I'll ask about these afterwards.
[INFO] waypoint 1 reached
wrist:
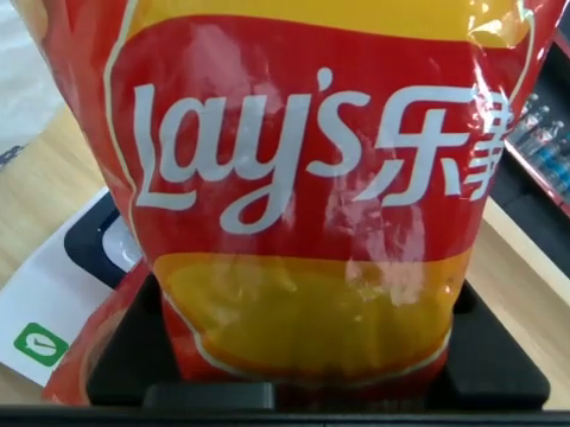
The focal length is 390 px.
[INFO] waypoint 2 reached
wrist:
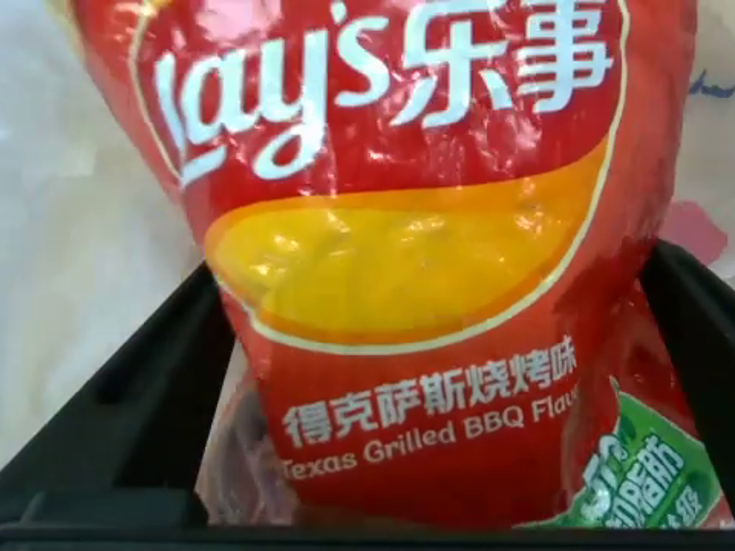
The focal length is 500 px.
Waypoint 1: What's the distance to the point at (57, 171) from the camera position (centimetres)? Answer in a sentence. It's 24.7cm away.
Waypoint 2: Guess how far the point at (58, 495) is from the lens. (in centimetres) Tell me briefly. 6.4cm, roughly.
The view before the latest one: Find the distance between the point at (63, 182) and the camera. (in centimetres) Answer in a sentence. That's 24.6cm.
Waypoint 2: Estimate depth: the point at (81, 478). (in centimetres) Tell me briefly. Around 6.6cm.
